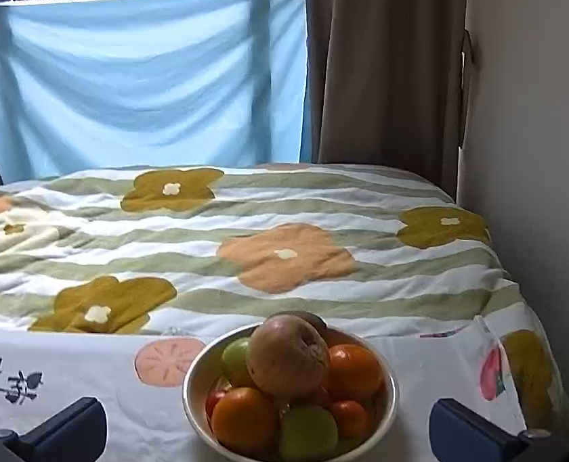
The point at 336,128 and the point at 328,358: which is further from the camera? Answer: the point at 336,128
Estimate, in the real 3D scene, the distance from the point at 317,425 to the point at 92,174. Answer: 4.3 feet
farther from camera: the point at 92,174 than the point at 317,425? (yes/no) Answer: yes
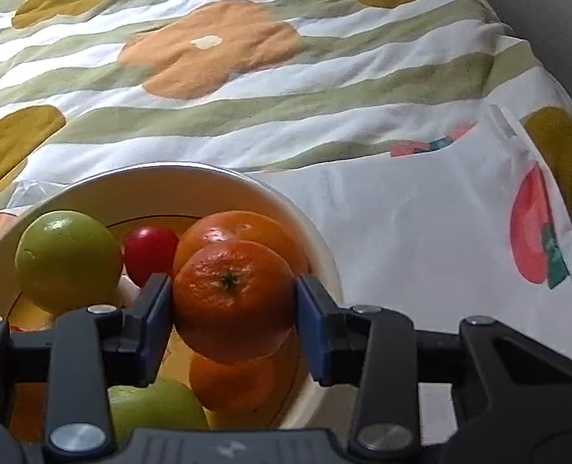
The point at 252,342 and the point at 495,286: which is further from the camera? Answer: the point at 495,286
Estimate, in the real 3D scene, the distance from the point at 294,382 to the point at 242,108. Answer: 1.8 feet
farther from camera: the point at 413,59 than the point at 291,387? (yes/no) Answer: yes
